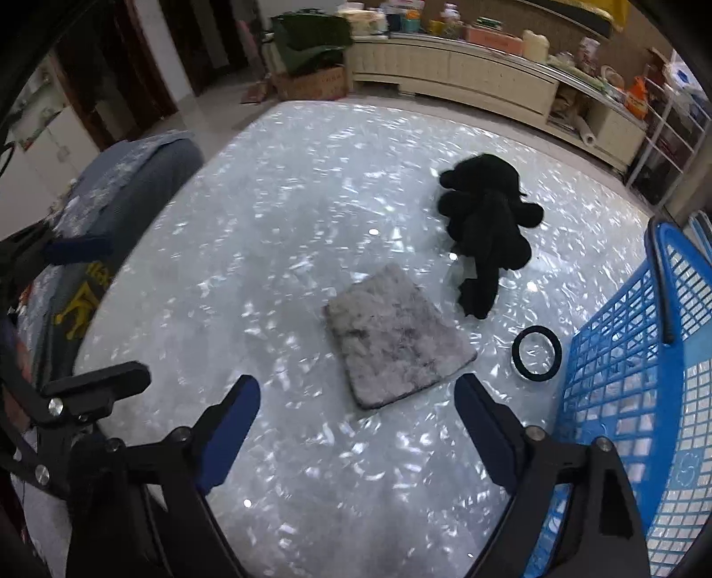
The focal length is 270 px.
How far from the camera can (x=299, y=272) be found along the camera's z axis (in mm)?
232

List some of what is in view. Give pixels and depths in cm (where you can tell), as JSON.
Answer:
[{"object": "shimmering table", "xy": [276, 186], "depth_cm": 28.7}, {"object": "blue basket", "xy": [632, 382]}]

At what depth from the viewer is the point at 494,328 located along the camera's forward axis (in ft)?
0.64

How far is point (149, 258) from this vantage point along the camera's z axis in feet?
0.87

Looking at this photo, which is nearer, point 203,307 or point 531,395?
point 531,395

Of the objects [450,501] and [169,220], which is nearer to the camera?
[450,501]

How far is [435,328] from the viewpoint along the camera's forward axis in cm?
18.8

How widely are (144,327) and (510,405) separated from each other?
347 millimetres

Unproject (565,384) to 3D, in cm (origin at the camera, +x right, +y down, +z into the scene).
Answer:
(16.4, 6.5, 16.2)

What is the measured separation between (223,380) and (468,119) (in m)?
1.47

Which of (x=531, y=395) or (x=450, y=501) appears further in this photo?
(x=531, y=395)

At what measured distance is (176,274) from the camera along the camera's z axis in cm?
24.7

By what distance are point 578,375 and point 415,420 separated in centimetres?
12.7

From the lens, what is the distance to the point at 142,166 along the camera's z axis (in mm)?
417

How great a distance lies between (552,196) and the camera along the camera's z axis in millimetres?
253

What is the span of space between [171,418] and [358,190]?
28.8 cm

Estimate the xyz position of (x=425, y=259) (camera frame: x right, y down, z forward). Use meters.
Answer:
(0.057, -0.036, 0.227)

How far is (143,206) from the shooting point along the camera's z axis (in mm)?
428
